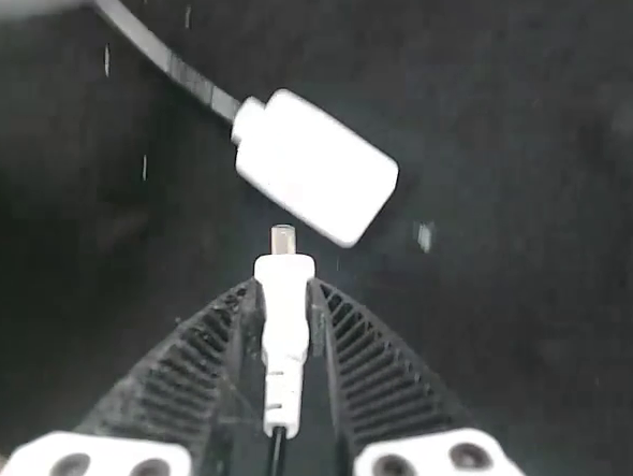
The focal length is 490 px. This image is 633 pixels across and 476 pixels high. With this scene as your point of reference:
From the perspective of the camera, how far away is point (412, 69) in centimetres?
17.0

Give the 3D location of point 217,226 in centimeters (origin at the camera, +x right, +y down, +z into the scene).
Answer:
(-3.6, -0.4, 17.5)

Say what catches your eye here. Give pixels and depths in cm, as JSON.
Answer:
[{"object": "socket", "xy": [314, 182], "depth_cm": 16.1}]

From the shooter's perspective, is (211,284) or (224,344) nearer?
(224,344)

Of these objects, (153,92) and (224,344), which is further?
(153,92)

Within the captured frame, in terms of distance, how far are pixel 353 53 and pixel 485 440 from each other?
13.1 centimetres

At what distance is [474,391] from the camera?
0.615 ft

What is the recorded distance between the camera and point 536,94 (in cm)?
17.3

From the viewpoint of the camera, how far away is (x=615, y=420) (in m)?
0.192

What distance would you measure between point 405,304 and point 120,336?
0.345 feet

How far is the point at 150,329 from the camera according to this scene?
179 mm

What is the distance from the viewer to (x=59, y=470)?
74 millimetres

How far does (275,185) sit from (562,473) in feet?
0.521

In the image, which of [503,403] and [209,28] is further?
[503,403]

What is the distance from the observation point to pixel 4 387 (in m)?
0.180

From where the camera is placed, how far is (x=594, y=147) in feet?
0.579

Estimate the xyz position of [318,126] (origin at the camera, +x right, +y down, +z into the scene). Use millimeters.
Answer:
(1, -37, 162)

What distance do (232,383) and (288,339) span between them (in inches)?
1.01
